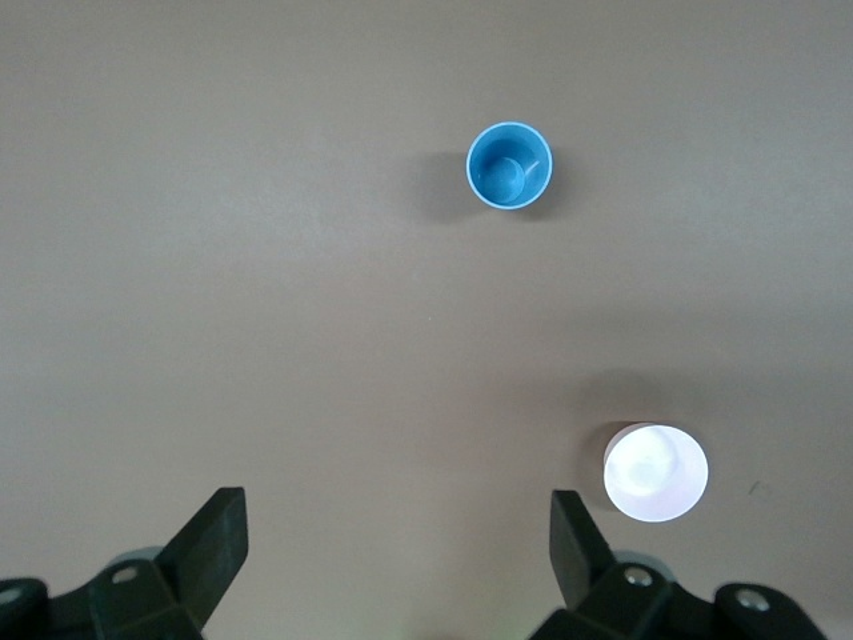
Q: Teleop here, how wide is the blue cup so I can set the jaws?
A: About 3.4 inches.
